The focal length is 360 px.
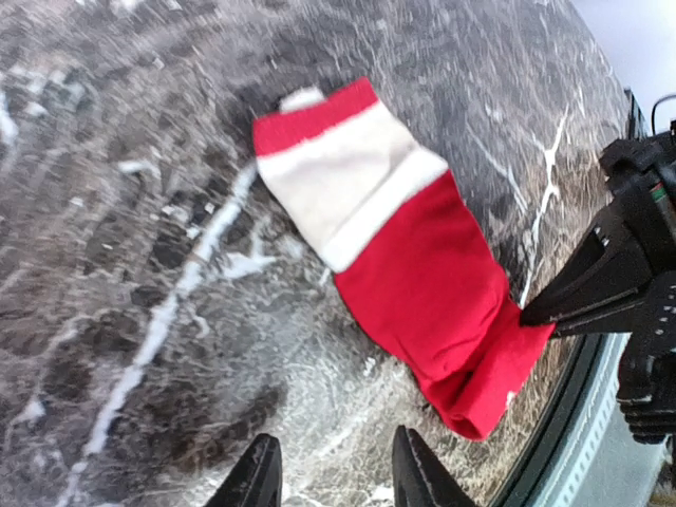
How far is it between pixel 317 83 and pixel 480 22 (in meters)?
0.180

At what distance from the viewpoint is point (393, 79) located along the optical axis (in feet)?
0.574

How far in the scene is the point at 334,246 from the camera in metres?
0.138

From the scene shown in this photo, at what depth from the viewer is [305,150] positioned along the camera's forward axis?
141 mm

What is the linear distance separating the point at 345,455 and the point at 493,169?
0.583ft

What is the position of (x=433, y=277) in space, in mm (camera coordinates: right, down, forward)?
(45, 10, 154)

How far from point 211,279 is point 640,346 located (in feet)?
0.460

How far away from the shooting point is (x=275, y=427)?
126 mm

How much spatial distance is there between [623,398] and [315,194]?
0.126 metres

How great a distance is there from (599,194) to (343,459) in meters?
0.331

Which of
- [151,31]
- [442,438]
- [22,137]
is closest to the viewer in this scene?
[22,137]

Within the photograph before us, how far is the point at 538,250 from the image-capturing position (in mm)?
215

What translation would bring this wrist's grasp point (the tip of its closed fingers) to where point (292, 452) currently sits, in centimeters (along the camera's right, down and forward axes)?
(-1.7, 2.6, 3.7)

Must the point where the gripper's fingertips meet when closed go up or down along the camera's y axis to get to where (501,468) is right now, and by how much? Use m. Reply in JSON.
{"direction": "down", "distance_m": 0.079}

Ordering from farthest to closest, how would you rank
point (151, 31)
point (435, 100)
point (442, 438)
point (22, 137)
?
point (435, 100), point (442, 438), point (151, 31), point (22, 137)

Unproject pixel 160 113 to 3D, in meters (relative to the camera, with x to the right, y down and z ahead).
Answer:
(-0.065, -0.054, 0.121)

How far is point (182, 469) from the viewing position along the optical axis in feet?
0.356

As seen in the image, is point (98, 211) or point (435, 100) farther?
point (435, 100)

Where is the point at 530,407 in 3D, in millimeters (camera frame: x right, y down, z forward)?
(131, 99, 196)

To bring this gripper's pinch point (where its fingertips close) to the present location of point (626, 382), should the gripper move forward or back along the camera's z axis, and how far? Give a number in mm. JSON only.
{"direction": "back", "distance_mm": 20}

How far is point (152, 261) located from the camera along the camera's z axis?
0.378ft

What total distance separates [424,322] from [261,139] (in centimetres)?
10.0

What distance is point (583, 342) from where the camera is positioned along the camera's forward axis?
0.238 meters

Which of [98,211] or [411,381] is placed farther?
[411,381]

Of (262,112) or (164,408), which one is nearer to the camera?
(164,408)

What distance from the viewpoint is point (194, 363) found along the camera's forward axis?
117 mm

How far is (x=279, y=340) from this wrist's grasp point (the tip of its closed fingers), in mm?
50
